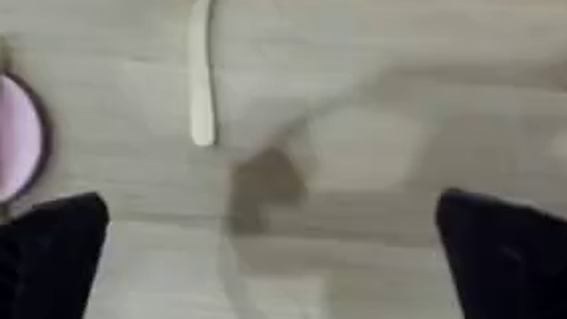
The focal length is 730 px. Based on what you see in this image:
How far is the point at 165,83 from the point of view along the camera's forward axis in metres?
0.41

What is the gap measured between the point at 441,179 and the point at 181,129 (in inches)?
5.81

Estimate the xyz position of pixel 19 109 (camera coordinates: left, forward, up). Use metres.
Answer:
(0.149, 0.408, 0.028)

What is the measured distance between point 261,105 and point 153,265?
4.34 inches

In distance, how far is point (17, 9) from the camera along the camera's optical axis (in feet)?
1.37

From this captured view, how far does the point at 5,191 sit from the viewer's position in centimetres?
40.9

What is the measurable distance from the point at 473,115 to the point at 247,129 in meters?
0.12

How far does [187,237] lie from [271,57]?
11.2 centimetres

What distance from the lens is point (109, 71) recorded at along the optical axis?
41.5 cm

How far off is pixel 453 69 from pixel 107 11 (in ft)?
0.64

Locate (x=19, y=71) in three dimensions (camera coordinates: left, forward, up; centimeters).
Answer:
(15.2, 41.8, 5.1)

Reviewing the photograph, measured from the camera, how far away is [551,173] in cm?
40.2

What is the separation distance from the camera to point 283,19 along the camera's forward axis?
0.41 meters

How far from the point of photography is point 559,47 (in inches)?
15.74

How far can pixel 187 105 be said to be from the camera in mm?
413

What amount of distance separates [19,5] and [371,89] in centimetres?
20.7

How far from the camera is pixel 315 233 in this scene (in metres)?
0.41

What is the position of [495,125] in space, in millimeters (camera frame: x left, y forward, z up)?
(-115, 403, 19)
